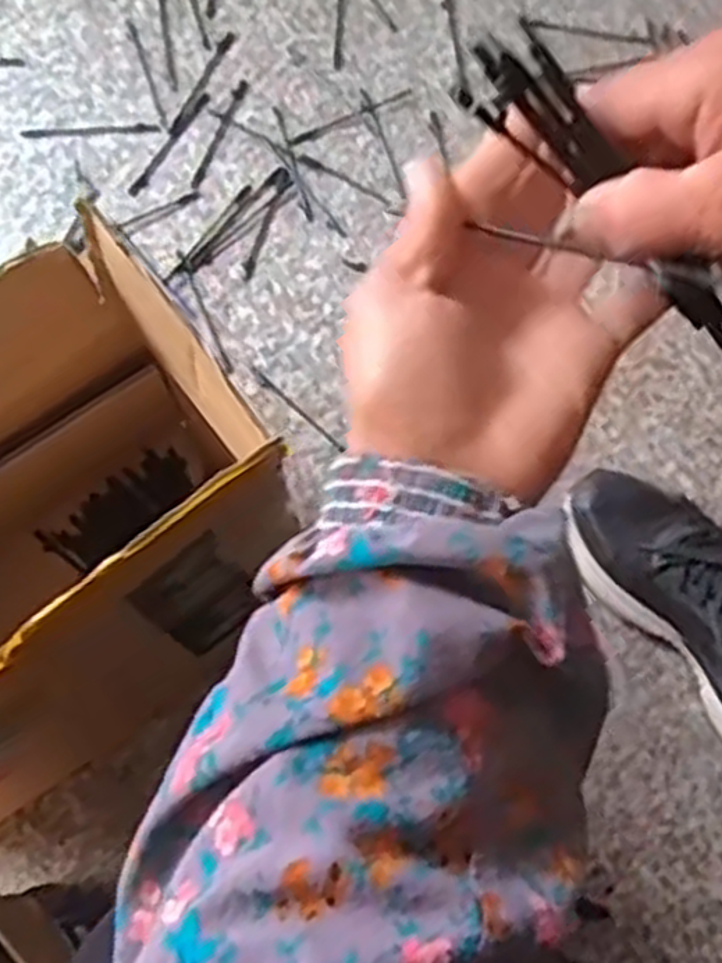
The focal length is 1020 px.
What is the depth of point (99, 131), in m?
0.877
